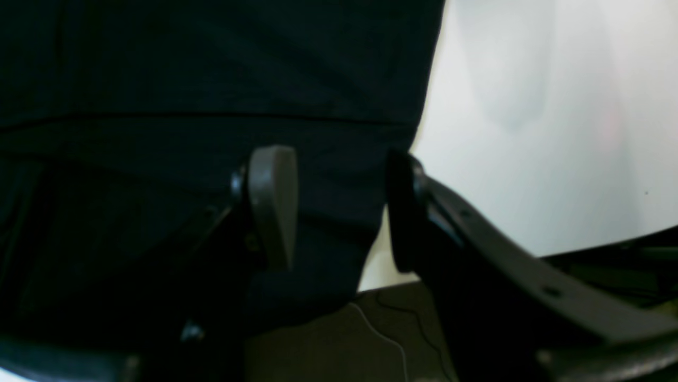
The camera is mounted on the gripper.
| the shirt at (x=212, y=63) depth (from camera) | 176 mm |
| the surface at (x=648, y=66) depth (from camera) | 242 mm |
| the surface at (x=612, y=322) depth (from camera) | 45 mm |
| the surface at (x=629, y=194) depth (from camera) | 222 mm |
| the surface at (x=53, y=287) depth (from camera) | 145 mm |
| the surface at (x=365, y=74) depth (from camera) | 193 mm |
